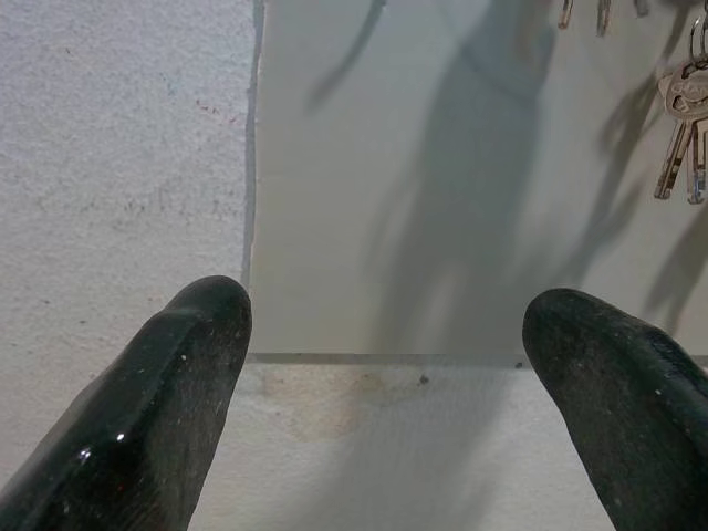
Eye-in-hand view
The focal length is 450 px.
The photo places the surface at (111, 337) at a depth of 8 inches.
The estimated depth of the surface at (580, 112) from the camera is 7 inches.
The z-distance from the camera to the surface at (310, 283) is 8 inches.
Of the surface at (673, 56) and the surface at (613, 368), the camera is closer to the surface at (613, 368).
